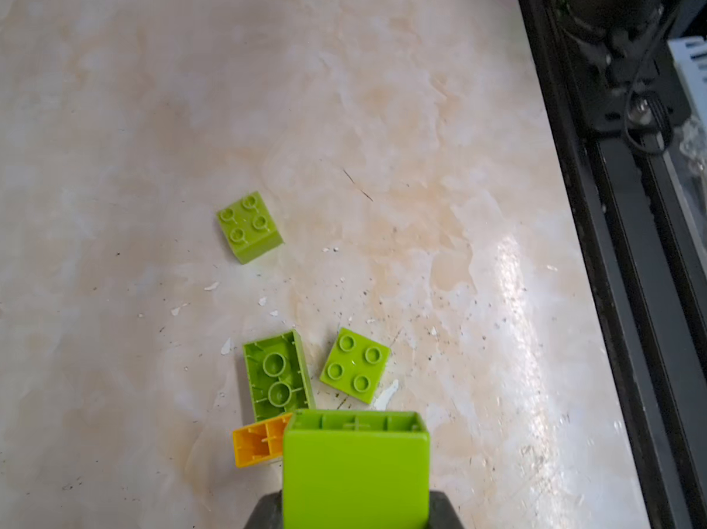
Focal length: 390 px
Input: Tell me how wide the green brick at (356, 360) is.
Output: Maybe 1.2 inches.
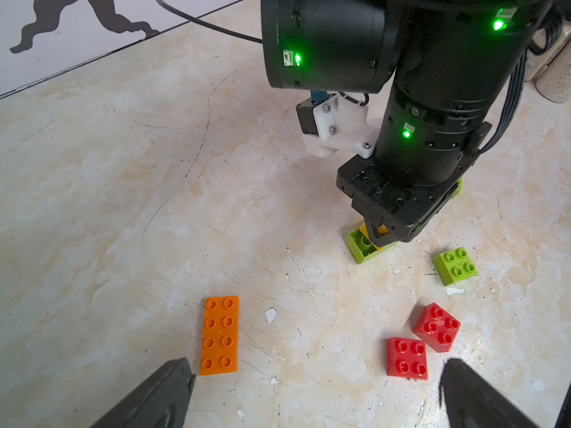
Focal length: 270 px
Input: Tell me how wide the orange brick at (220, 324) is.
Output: Maybe 1.3 inches.
